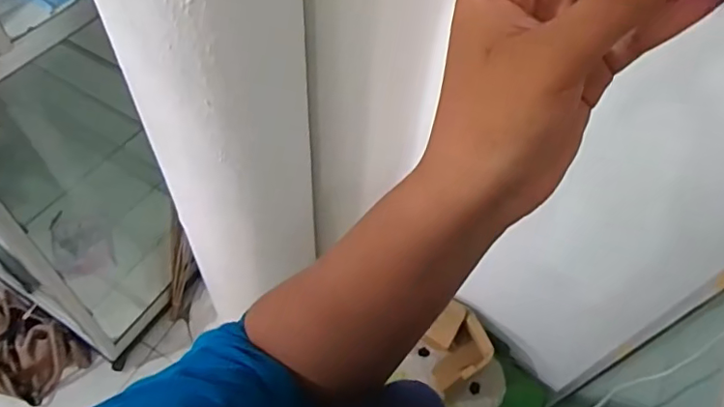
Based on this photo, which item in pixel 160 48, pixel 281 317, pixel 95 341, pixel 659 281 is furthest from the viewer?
pixel 95 341

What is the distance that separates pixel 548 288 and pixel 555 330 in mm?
97

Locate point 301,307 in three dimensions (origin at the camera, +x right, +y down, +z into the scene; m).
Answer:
(-0.037, 0.064, 0.332)

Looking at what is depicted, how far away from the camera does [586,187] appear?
917mm

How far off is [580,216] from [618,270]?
11.2cm

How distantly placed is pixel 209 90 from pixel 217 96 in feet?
0.056

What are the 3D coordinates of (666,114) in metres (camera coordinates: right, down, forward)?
(0.412, -0.120, 0.749)

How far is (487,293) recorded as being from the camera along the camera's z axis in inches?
49.00

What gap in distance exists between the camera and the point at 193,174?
3.074 ft

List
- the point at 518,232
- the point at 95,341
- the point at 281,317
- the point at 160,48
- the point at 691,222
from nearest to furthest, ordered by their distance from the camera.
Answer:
the point at 281,317 < the point at 160,48 < the point at 691,222 < the point at 518,232 < the point at 95,341

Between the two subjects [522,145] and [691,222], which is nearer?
[522,145]

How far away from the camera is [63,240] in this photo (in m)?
1.330

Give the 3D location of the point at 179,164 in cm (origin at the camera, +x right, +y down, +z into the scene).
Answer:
(-31.6, -6.7, 93.6)

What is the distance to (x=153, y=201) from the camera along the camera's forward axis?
1.354 meters

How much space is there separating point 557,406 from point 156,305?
105.7cm

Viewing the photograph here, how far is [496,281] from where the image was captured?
3.951ft

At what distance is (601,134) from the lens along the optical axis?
83.8cm

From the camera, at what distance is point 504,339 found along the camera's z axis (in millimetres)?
1266

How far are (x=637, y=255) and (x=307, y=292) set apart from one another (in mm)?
755

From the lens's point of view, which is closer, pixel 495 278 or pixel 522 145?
pixel 522 145

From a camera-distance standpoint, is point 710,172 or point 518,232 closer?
point 710,172

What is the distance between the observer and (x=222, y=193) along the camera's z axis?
0.930m

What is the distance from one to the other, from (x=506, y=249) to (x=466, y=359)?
0.294 metres
